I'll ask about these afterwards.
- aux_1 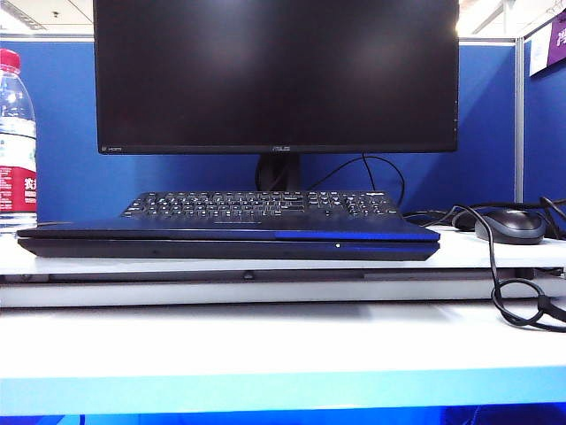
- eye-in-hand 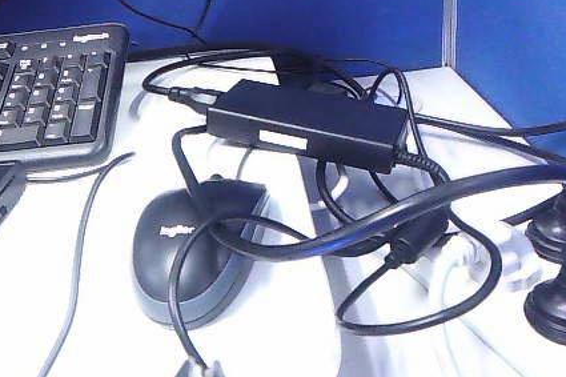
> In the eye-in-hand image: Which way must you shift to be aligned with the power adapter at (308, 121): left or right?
Right
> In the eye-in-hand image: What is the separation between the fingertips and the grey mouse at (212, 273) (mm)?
169 mm
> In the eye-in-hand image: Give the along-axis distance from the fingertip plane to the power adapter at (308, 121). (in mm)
281 mm
